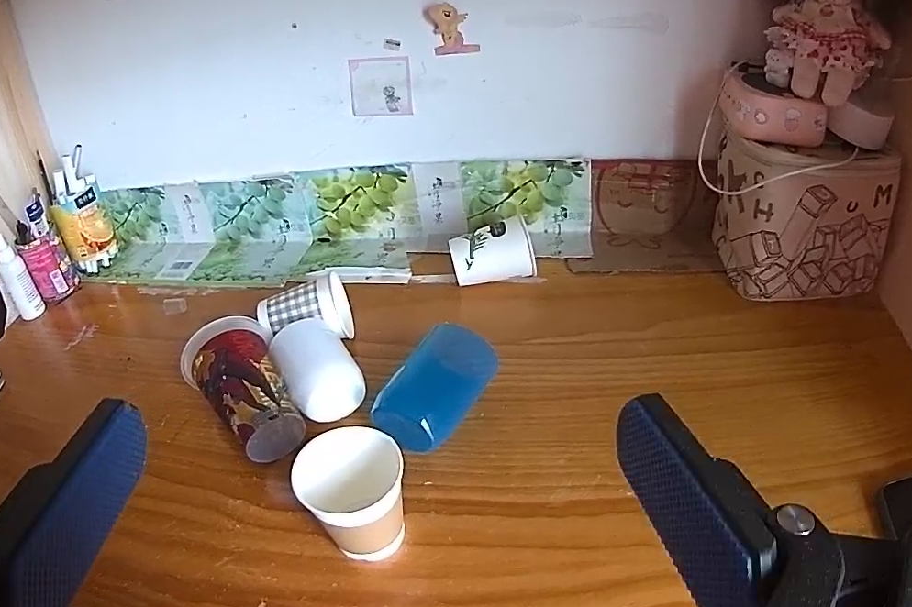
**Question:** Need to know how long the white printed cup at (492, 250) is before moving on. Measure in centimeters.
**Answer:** ~8.9 centimeters

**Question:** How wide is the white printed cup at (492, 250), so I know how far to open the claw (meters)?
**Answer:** ~0.061 meters

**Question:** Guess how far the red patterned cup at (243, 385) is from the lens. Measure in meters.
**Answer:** ~0.445 meters

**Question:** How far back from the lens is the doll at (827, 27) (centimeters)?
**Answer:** ~38.6 centimeters

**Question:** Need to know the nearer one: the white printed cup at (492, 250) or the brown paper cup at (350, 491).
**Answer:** the brown paper cup

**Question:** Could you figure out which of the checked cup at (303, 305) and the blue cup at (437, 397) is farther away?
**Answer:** the checked cup

